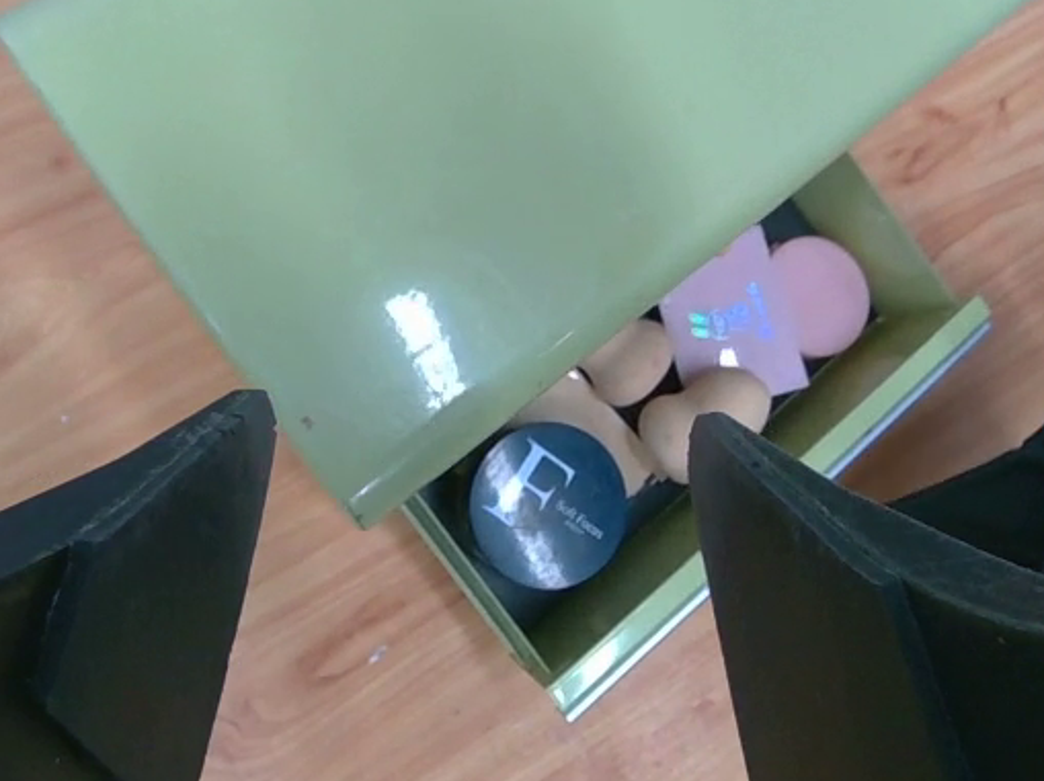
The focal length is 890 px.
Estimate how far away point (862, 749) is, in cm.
8.0
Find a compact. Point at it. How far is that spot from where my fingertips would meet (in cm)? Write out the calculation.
Where the fingertips would meet: pixel (479, 421), depth ≈ 14.9 cm
Compact: pixel (548, 509), depth ≈ 33.7 cm
Forward = object depth - fingertip depth = 33.7 - 14.9 = 18.8 cm
Right of the fingertips ≈ 2.6 cm
Down from the fingertips ≈ 5.7 cm
Distance = √(forward² + right² + down²) = √(18.8² + 2.6² + 5.7²) = 19.8 cm
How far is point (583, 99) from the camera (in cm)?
22.5
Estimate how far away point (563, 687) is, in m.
0.31
